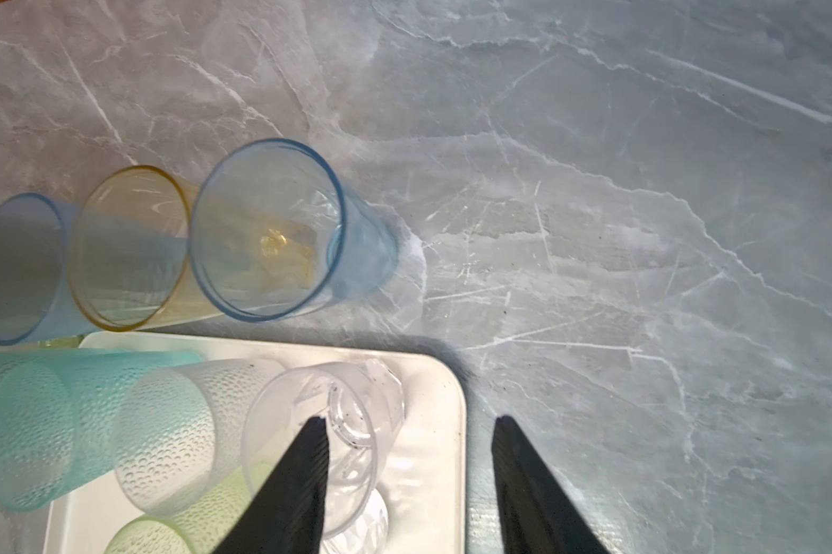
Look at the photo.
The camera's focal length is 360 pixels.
(1) Estimate the vertical offset, in the tool frame, from the end-effector axis to the tray at 422,483. Measure in millimeters.
Solution: 188 mm down
(2) How far to the side of the end effector does the tray at 422,483 lie in millimeters?
Solution: 7 mm right
(3) How far ahead of the fingertips is the tray at 422,483, measured along the gripper's pointing direction in millimeters?
Solution: about 96 mm
